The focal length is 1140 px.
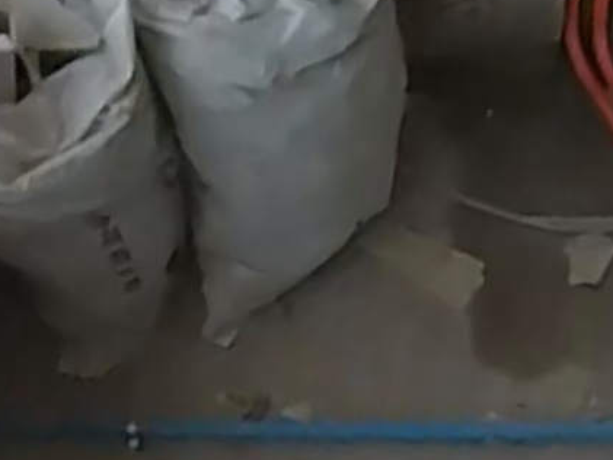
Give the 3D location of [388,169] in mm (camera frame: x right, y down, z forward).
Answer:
(104, -77, 1458)

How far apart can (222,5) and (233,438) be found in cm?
54.2

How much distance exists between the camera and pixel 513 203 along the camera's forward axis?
1.550 meters

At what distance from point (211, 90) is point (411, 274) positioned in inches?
16.08

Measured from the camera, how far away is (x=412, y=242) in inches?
59.96

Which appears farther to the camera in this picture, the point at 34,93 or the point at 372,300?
the point at 372,300

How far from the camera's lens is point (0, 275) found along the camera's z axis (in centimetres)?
141.8

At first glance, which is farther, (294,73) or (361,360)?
(361,360)

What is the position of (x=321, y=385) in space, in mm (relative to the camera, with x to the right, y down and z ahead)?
(18, 196, 1454)

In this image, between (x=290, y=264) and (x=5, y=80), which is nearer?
(x=5, y=80)

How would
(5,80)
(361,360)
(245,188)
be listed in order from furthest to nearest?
(361,360) → (245,188) → (5,80)

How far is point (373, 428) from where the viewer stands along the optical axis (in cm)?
143.1

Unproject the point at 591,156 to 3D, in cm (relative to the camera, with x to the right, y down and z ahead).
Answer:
(38.8, -10.1, 157.1)

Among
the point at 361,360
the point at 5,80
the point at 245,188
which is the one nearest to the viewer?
the point at 5,80

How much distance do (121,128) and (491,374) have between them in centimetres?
56.7

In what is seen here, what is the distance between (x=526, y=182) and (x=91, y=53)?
2.103ft

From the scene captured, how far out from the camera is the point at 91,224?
52.00 inches

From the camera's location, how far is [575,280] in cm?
148.4

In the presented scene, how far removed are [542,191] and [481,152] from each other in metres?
0.099

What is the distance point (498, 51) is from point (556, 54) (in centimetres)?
7.9

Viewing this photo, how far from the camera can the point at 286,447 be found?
4.665 feet

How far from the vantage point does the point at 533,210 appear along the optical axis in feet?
5.063

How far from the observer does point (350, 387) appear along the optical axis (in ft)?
4.758
